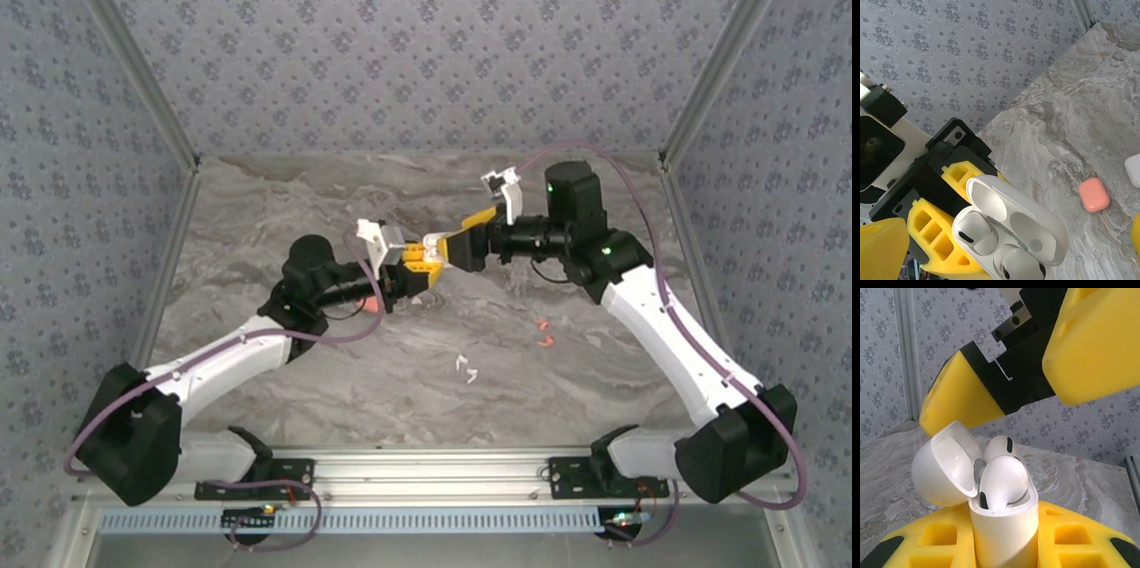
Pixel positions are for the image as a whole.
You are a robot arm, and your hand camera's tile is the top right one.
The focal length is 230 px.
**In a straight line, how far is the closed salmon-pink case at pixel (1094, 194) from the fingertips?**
About 33.1 centimetres.

